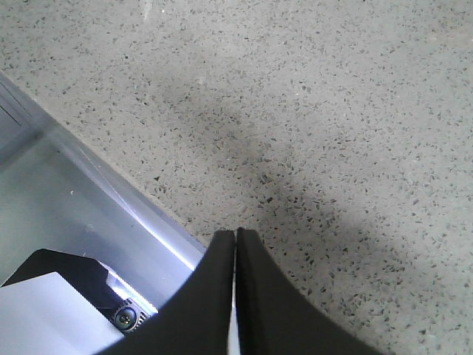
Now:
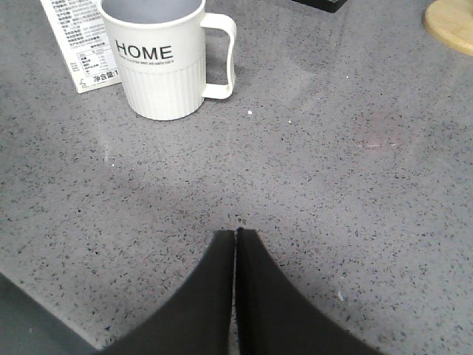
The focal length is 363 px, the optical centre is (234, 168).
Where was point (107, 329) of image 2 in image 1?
[156, 179]
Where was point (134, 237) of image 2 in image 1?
[185, 92]
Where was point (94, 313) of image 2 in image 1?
[143, 162]
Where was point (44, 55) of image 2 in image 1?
out of view
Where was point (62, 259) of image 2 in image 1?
[109, 105]
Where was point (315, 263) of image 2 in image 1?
[386, 143]
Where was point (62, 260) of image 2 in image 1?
[109, 107]
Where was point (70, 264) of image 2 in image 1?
[118, 111]
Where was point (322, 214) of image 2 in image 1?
[401, 91]
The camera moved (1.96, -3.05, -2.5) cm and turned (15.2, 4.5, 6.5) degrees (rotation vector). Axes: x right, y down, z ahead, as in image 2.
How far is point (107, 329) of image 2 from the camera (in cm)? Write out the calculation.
Match in image 1: (156, 179)
Lens distortion: small
Corrected for the turn = (156, 179) rotated by (-15.2, -4.5, -6.5) degrees = (128, 291)
Shift in y = 291 - 329 = -38 px
Pixels from centre = 291 - 168 = 123 px
Depth = (focal length * move down - pixels from centre * move ahead) / shift = (363 * (-3.05) - 123 * (-2.5)) / (-38) = (-1107.15 - (-307.5)) / (-38) = -799.65 / (-38) = 21.0 cm
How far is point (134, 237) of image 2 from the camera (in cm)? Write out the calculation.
Match in image 1: (185, 92)
Lens distortion: small
Corrected for the turn = (185, 92) rotated by (-15.2, -4.5, -6.5) degrees = (154, 196)
Shift in y = 196 - 237 = -41 px
Pixels from centre = 196 - 168 = 28 px
Depth = (focal length * move down - pixels from centre * move ahead) / shift = (363 * (-3.05) - 28 * (-2.5)) / (-41) = (-1107.15 - (-70)) / (-41) = -1037.15 / (-41) = 25.3 cm
